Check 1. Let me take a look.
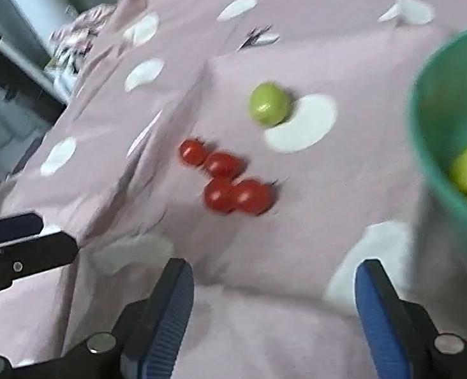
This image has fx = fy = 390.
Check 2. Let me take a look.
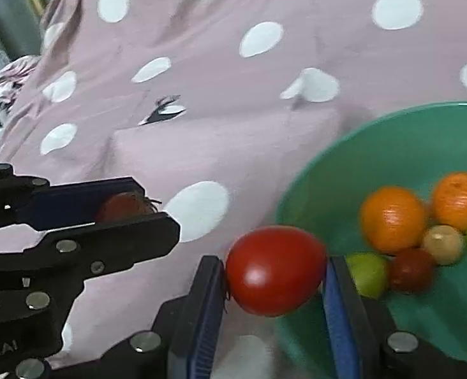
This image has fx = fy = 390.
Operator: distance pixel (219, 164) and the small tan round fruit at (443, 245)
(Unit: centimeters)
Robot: About 23 cm
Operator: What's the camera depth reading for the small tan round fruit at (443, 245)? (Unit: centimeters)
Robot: About 22 cm
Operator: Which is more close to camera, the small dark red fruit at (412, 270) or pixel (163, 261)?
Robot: The small dark red fruit at (412, 270)
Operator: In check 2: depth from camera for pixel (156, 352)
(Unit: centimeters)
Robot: About 8 cm
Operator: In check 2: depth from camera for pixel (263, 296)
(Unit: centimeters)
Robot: About 11 cm
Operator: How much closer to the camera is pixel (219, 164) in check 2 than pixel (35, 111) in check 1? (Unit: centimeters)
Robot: 109 cm
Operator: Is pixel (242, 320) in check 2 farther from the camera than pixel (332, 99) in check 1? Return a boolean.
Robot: False
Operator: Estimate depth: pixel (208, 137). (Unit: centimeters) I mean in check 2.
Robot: About 40 cm
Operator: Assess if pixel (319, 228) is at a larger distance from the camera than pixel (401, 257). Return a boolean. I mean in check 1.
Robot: True
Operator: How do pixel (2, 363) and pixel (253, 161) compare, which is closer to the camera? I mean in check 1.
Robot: Pixel (2, 363)
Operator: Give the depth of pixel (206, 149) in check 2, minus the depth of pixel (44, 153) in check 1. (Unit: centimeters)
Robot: -19 cm
